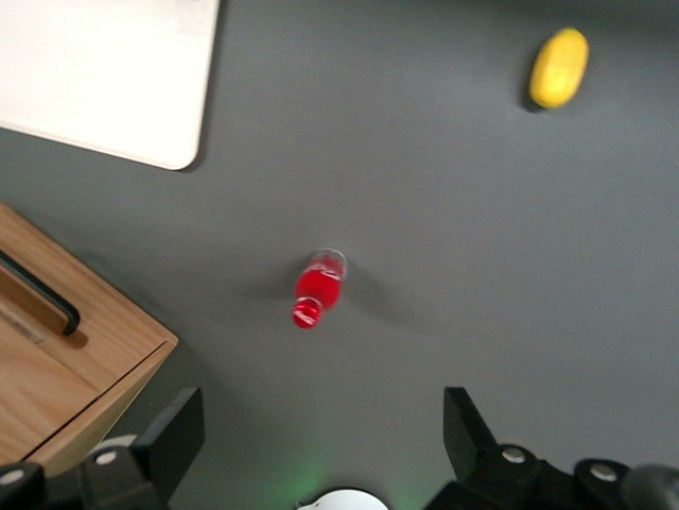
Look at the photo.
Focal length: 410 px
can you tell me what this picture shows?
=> a grey surface seen from above with a small red bottle, a yellow oval object, a white panel and a wooden cabinet, plus black gripper fingers along the bottom edge.
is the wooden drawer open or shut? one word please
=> shut
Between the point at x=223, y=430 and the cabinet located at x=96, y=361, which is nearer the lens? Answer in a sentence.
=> The cabinet located at x=96, y=361 is nearer the lens.
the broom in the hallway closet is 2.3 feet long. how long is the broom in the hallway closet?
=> 2.3 feet
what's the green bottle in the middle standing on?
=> the bottle is red, on a grey surface
